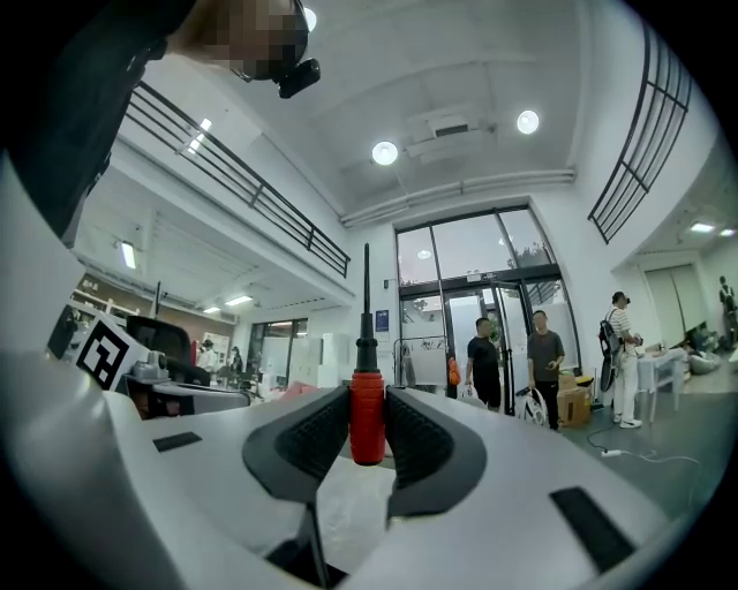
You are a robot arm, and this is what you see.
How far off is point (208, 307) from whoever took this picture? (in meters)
3.931 meters
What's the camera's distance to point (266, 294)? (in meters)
3.828 meters
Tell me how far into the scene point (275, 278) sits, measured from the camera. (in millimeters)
2895 millimeters
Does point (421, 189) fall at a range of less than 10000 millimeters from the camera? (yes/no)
yes
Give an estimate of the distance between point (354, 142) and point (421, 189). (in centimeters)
198.4 centimeters
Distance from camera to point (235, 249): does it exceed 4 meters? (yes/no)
no
